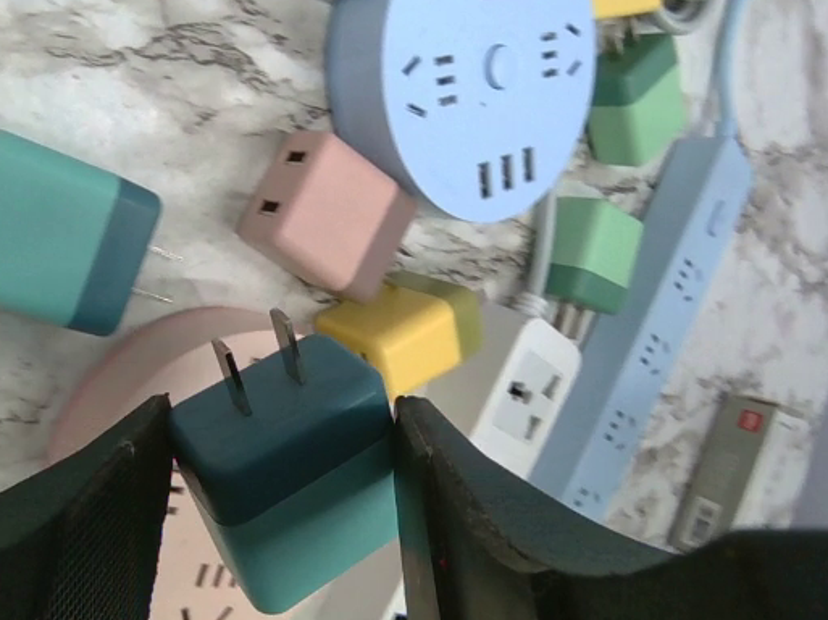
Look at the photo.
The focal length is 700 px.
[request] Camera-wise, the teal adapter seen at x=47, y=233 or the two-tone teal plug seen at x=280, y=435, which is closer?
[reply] The two-tone teal plug.
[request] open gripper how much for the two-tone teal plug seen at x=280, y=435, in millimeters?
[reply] 40 millimeters.
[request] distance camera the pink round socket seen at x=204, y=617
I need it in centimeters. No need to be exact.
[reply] 22 centimeters.
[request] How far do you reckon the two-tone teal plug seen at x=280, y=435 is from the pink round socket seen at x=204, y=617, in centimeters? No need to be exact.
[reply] 12 centimeters.
